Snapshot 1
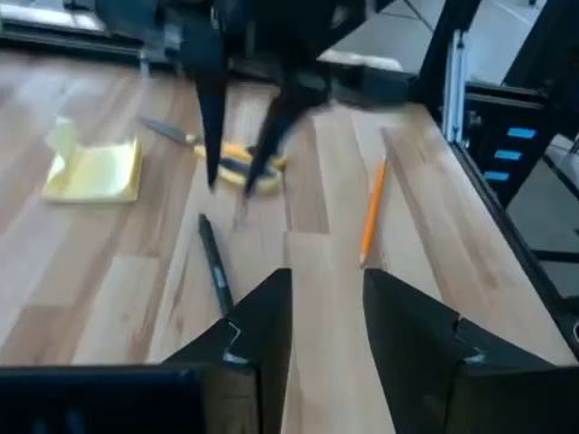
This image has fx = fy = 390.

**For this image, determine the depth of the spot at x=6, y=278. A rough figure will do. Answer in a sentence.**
It's 29 cm away.

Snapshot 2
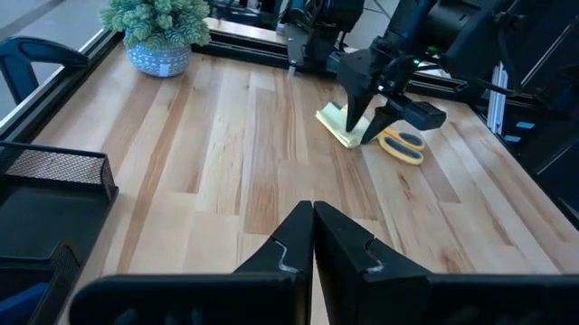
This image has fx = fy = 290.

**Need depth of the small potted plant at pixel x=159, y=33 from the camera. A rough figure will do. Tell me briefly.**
Depth: 41 cm.

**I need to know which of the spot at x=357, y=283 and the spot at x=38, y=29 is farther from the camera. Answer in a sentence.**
That would be the spot at x=38, y=29.

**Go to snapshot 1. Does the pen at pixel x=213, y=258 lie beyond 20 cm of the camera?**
yes

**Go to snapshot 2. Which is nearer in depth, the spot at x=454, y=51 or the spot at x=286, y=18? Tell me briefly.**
The spot at x=454, y=51.

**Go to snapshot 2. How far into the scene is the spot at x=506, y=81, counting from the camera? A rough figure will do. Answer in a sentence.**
Its depth is about 61 cm.

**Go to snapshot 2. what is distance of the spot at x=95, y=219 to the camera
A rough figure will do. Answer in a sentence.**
The camera is 28 cm from the spot at x=95, y=219.

